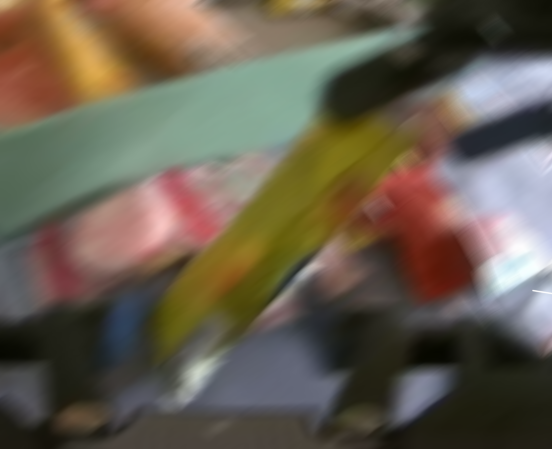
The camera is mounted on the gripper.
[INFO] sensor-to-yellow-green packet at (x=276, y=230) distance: 15.0 cm
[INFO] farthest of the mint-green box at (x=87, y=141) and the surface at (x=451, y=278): the surface at (x=451, y=278)
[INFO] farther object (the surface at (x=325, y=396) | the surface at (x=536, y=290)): the surface at (x=536, y=290)
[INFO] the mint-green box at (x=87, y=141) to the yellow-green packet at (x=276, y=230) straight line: 7.5 cm
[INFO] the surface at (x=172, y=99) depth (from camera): 16.8 cm
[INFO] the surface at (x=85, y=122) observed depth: 15.1 cm
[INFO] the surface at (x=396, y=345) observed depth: 8.6 cm
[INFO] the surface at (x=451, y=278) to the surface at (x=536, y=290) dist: 6.1 cm
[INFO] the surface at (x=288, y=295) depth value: 17.5 cm
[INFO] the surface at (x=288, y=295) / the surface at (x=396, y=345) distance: 9.1 cm
